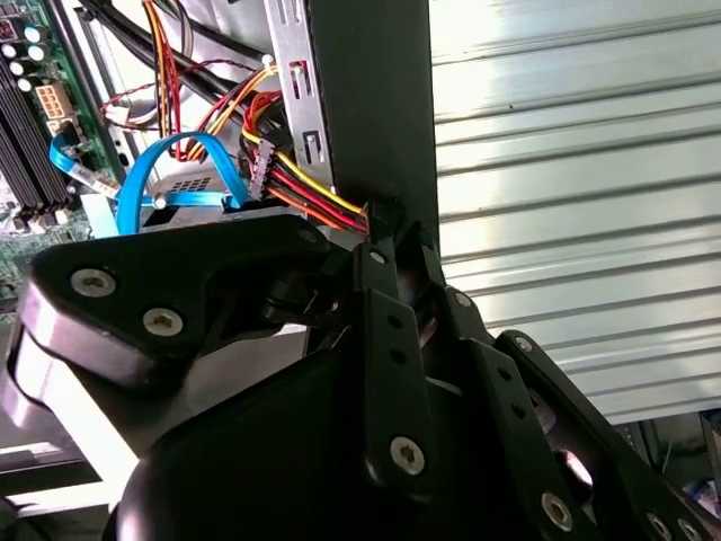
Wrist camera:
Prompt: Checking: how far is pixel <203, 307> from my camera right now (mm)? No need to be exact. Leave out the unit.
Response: 80

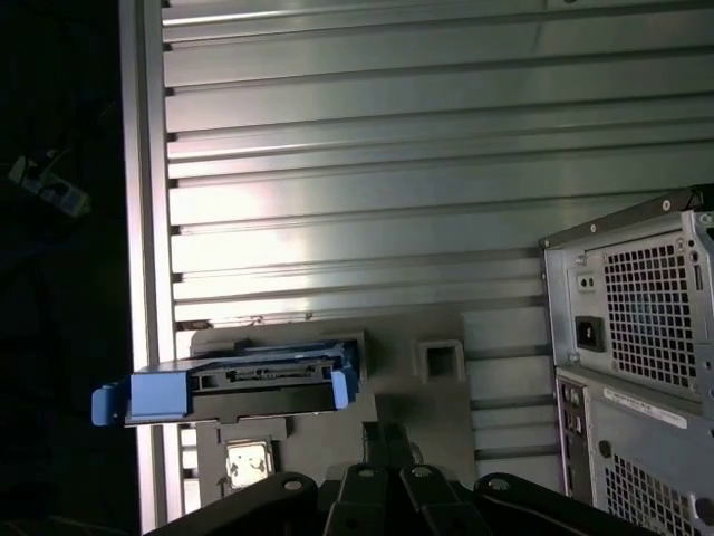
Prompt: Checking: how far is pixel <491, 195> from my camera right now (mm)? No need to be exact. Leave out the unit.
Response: 363

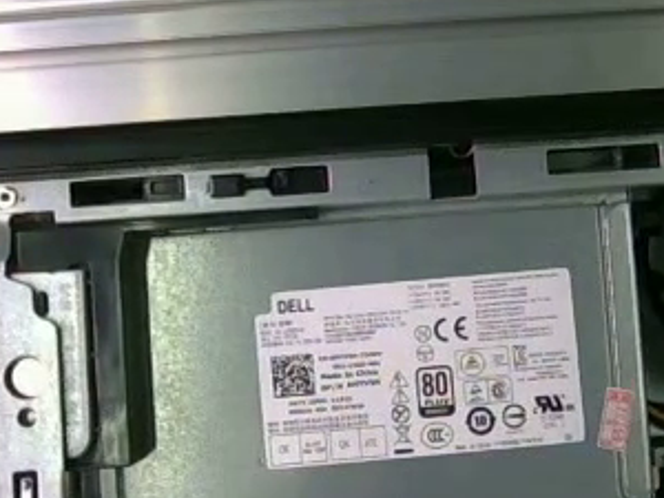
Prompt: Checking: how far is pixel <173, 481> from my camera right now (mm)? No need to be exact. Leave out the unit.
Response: 212

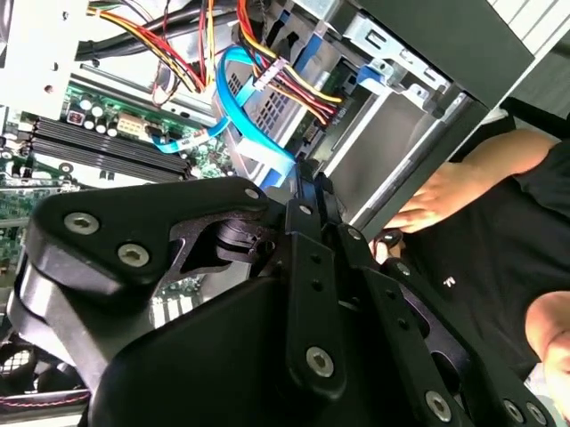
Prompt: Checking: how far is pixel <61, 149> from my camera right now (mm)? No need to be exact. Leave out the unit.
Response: 296

